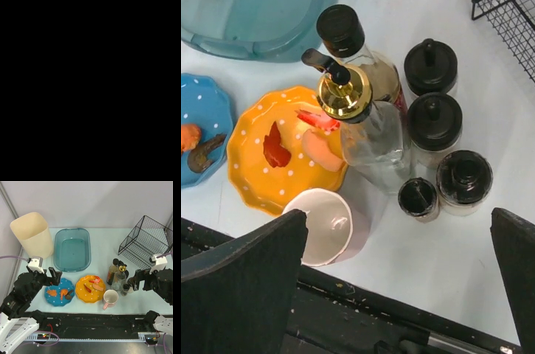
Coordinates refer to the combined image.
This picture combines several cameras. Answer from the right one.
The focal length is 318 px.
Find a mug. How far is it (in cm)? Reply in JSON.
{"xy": [322, 225], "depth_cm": 39.3}
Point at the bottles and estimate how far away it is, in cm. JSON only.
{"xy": [367, 111], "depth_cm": 20.4}
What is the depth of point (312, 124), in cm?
46.9
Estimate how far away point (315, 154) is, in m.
0.453
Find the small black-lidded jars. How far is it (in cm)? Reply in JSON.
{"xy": [463, 178], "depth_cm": 31.7}
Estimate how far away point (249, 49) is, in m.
0.432
